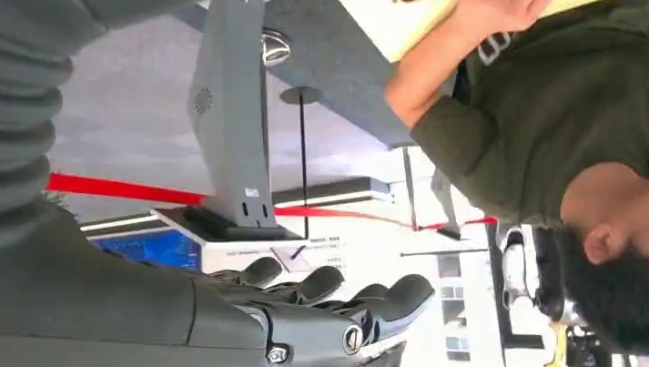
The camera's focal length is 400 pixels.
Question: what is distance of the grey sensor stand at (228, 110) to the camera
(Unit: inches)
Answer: approx. 54.1 in

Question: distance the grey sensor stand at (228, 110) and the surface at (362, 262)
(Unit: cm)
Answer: approx. 418.7 cm

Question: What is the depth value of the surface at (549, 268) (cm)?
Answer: approx. 169.1 cm

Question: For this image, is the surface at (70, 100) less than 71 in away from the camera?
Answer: nope

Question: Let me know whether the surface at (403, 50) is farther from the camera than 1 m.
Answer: nope

